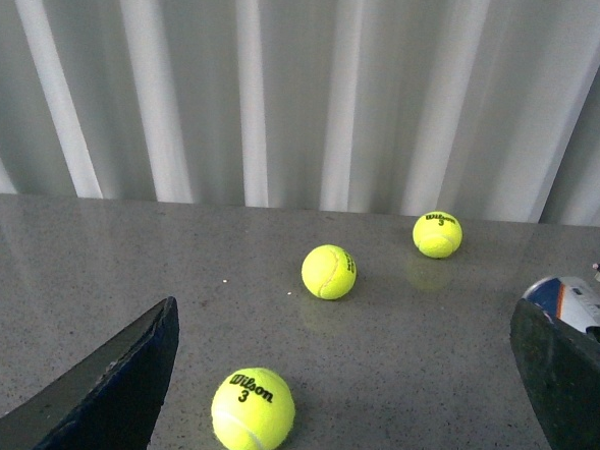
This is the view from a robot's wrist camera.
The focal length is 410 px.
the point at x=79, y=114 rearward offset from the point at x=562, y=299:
28 cm
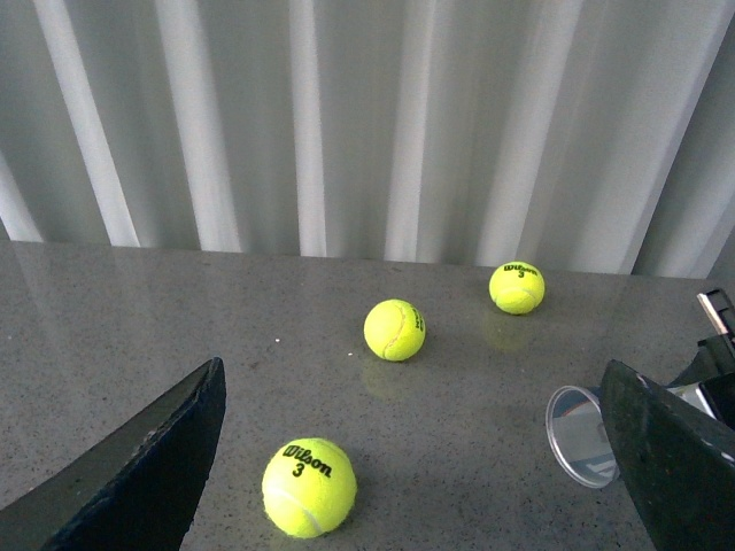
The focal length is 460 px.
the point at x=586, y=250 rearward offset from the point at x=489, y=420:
27 cm
